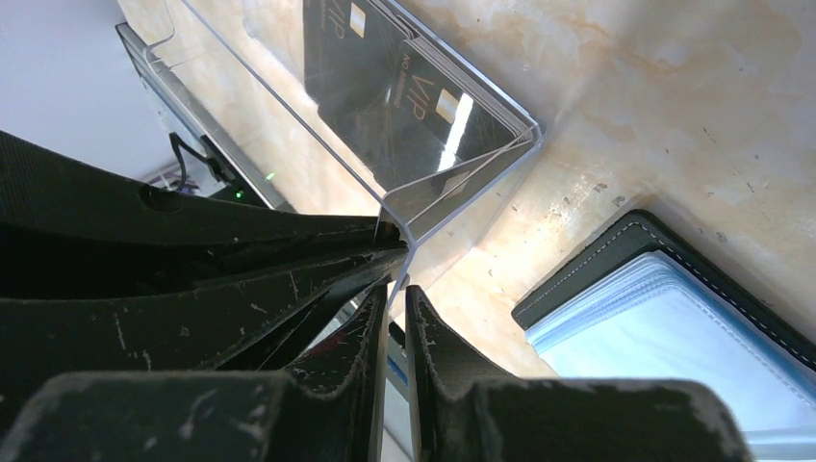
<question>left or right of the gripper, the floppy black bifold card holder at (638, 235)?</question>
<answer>Right.</answer>
